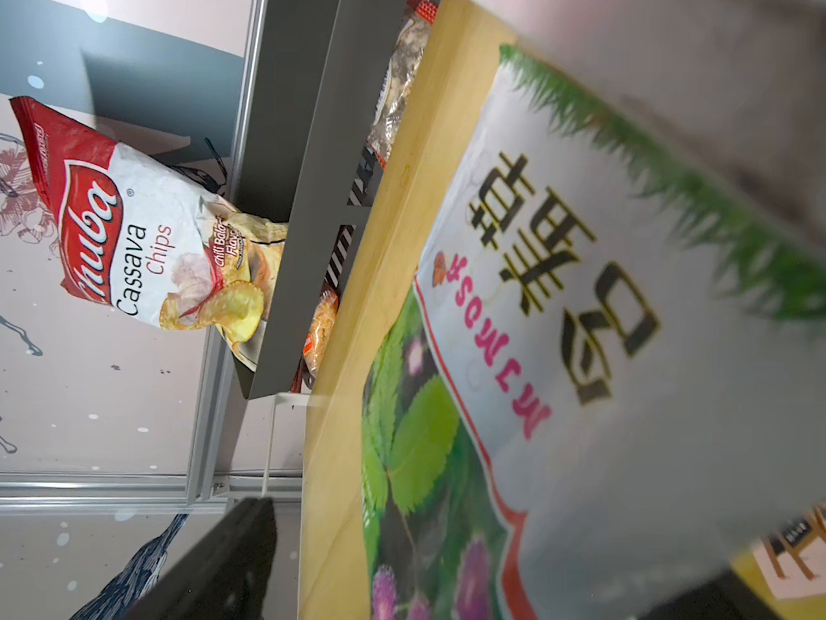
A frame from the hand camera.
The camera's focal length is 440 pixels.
- How far to the left or right of where the gripper is pointing is the bag at (164, 254), in inches? No need to be exact. Tell me briefly.
- 9 inches to the left or so.
- Along the gripper's pointing direction, would the bag at (164, 254) lie beyond a 20 inches advance?
- no
